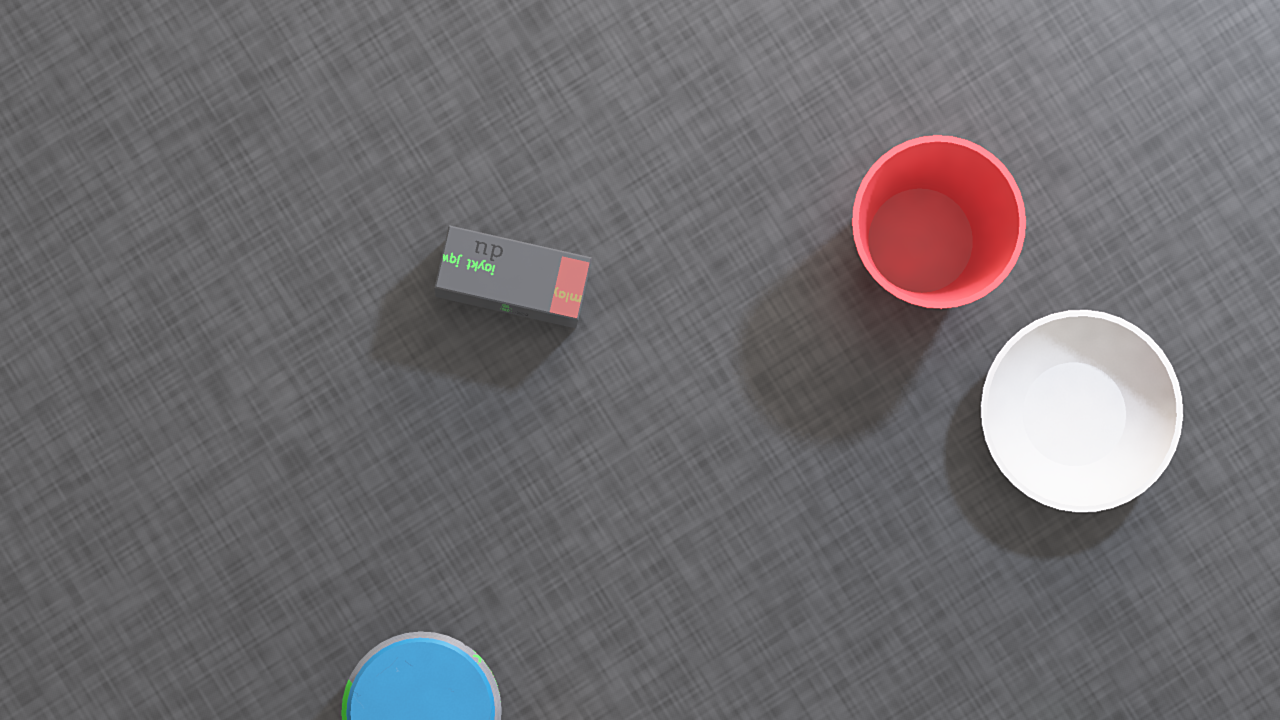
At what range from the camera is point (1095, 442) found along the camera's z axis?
1981mm

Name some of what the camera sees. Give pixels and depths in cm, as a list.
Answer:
- box (512,276): 193.2 cm

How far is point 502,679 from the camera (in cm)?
196.4

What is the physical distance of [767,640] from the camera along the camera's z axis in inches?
77.59

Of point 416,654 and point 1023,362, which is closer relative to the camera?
point 416,654

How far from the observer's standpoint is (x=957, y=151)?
1.92 meters

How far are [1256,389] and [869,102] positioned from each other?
9.68 inches

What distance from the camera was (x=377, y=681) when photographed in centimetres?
184.9

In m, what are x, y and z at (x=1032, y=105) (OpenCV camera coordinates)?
(0.201, -0.130, 1.997)

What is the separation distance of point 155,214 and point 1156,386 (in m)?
0.51

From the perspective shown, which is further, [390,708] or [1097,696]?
[1097,696]

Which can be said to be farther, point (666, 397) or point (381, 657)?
point (666, 397)

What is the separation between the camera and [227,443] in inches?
77.51

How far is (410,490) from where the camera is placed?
1970 millimetres

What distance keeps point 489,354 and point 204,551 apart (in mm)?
175

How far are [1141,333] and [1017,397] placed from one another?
0.234 ft

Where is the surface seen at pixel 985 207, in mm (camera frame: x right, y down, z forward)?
(173, -76, 1953)

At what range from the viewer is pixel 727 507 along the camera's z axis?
197.5 cm
